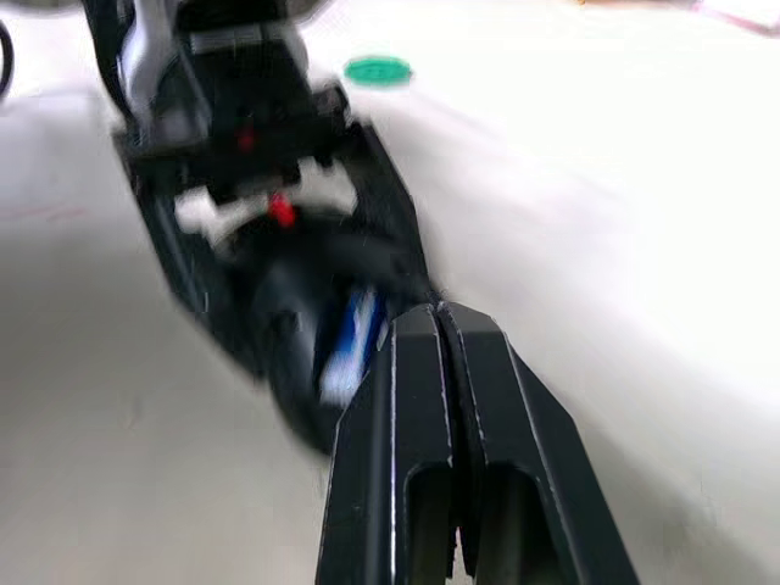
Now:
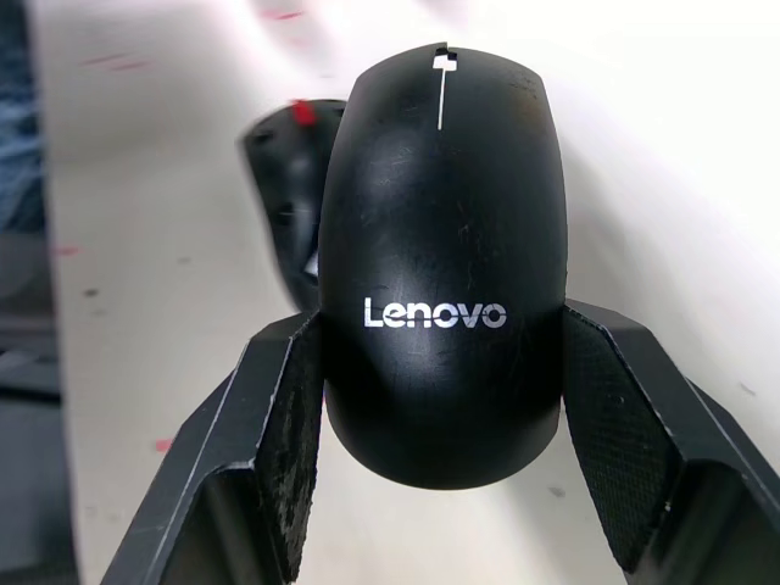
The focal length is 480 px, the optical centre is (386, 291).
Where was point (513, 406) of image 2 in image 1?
moved
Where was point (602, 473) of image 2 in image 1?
on the gripper
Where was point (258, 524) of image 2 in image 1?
on the gripper
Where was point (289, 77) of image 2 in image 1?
hidden
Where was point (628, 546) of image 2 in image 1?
on the gripper
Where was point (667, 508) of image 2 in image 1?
on the gripper
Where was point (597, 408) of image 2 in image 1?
on the gripper
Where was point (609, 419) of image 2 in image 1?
on the gripper
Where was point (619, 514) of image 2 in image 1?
on the gripper
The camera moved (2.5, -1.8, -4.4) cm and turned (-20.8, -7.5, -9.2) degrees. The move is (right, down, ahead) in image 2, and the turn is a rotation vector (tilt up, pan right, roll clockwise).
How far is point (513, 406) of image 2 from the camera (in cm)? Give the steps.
Same point in image 1: it moved, so can't triangulate
Depth: about 8.6 cm
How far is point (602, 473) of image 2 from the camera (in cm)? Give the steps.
Same point in image 1: it moves with the camera, so can't triangulate
Depth: about 7.4 cm
